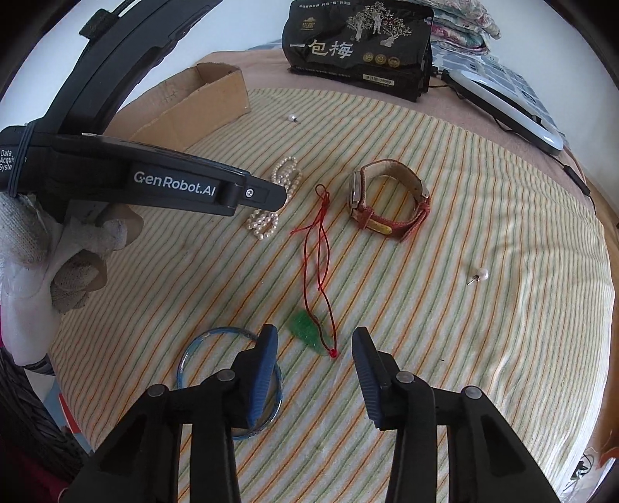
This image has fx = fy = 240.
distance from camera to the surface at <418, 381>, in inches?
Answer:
Around 2.8 in.
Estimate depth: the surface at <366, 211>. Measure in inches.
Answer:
Its depth is about 5.6 in.
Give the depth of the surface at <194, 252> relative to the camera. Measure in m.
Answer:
Around 0.164 m.
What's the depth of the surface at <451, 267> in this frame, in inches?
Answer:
Depth: 5.6 in.
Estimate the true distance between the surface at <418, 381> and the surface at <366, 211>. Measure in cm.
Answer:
Roughly 10.3 cm in a straight line.
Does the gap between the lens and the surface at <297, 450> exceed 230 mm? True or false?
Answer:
False.
